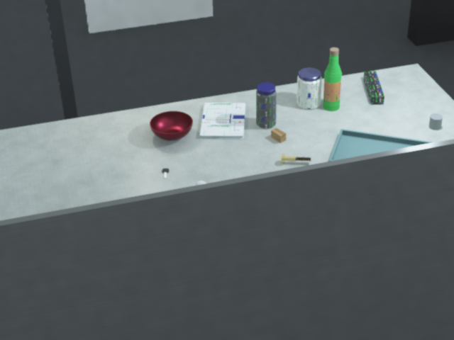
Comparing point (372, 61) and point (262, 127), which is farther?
point (372, 61)

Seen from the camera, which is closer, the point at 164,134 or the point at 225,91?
the point at 164,134

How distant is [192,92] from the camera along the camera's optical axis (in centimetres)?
479.2

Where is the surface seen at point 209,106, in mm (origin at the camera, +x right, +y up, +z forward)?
(-63, 228, 2966)

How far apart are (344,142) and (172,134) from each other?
579mm

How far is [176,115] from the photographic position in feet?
9.432

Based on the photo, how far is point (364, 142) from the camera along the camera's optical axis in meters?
2.768

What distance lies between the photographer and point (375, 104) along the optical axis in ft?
9.743

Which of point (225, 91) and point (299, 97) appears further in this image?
point (225, 91)

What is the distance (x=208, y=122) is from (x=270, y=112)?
0.733ft

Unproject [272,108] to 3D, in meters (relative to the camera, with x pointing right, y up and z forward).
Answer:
(0.154, 0.212, 2.811)

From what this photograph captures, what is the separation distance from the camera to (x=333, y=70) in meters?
2.856

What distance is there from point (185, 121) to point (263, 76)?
2.134 meters

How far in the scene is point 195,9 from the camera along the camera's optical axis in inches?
218.92

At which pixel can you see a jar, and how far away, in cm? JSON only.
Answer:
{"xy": [266, 105], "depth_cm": 280.0}

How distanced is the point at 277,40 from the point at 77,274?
136.73 inches

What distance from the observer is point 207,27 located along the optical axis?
18.018 ft

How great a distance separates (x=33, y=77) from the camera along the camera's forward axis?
16.368 ft
